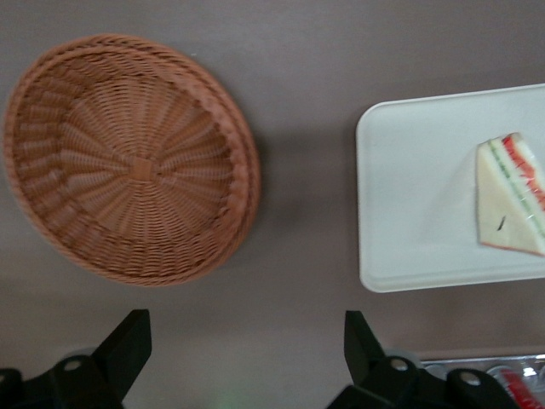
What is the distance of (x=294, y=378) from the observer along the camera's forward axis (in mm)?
554

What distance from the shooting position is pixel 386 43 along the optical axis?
14.62 inches

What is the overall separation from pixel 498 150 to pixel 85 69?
48.2 centimetres

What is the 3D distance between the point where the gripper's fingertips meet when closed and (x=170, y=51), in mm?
276

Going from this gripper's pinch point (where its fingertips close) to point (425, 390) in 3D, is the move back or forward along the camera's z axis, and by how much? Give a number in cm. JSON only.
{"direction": "back", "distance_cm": 6.5}

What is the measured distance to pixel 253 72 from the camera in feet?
1.258

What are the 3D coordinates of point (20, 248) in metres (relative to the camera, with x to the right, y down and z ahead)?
(-0.367, 0.057, 0.472)

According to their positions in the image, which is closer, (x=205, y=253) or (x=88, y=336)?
(x=205, y=253)

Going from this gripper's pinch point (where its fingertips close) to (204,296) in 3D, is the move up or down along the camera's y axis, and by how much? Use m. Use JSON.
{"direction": "down", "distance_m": 0.079}

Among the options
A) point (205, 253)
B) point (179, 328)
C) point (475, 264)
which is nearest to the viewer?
point (205, 253)

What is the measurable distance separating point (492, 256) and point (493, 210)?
0.085m

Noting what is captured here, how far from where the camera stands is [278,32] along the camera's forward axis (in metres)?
0.369

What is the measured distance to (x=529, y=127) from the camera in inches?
15.76

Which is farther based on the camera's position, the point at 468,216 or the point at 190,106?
the point at 468,216

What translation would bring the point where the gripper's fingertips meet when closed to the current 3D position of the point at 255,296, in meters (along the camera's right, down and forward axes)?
(-0.016, 0.080, 0.333)

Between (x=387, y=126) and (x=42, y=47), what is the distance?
0.413 metres

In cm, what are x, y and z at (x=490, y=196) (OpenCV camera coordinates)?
(27.3, -1.6, 41.6)

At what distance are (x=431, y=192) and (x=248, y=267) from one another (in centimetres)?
27.0

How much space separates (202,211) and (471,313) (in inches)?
17.00

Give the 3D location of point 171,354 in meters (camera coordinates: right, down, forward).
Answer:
(-0.170, 0.239, 0.539)

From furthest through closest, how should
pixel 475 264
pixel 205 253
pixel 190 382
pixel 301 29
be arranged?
pixel 190 382 > pixel 475 264 > pixel 205 253 > pixel 301 29

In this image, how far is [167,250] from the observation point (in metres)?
0.452

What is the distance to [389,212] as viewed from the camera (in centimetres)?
44.3

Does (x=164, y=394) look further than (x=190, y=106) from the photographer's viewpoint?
Yes

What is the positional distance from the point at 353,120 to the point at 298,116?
0.068 m

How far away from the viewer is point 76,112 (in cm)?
39.1

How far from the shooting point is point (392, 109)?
1.297 feet
